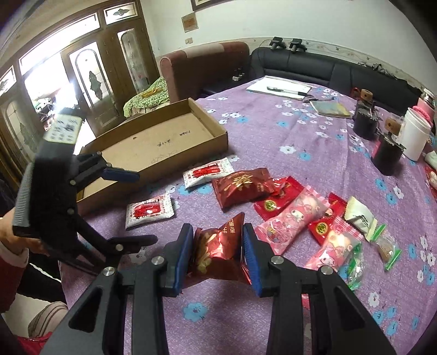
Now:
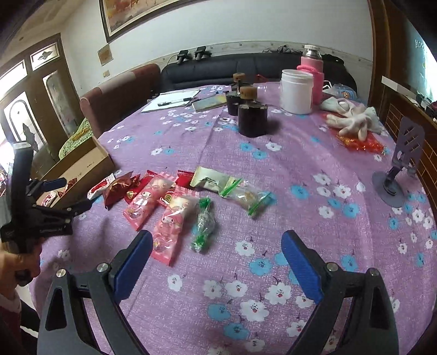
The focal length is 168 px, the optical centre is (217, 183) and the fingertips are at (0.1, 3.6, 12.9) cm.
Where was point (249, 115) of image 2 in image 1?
[388, 151]
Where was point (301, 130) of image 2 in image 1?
[417, 183]
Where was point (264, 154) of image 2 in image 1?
[394, 200]
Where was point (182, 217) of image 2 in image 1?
[343, 261]
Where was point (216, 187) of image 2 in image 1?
[366, 228]
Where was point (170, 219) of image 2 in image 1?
[331, 261]
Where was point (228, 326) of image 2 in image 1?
out of view
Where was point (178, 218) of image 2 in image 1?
[340, 262]
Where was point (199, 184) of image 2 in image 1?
[352, 219]
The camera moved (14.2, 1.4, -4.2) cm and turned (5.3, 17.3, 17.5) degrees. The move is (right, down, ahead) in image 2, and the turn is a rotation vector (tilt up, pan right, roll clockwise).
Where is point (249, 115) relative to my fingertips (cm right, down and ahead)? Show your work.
In image 1: (388, 151)
Lens distortion: too large to triangulate
Depth ≈ 28.1 cm
Right of the camera ≈ 5.8 cm
Down from the camera ≈ -12.2 cm
Offset = (right, down, depth) - fingertips = (5.8, -12.2, 28.1) - (0.1, 3.6, 12.9) = (5.7, -15.8, 15.2) cm
Between the fingers? no
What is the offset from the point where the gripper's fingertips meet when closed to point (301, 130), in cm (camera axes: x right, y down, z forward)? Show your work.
In image 1: (417, 183)
Lens distortion: too large to triangulate
Depth ≈ 27.7 cm
Right of the camera ≈ 15.8 cm
Down from the camera ≈ -10.0 cm
Offset = (right, down, depth) - fingertips = (15.8, -10.0, 27.7) - (0.1, 3.6, 12.9) = (15.7, -13.6, 14.8) cm
Between the fingers? no
